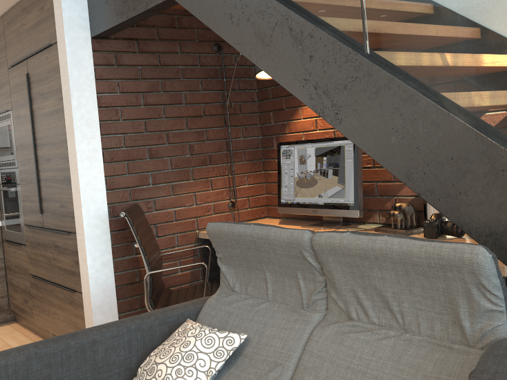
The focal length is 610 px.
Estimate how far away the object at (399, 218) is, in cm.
327.2
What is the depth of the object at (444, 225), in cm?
299.1
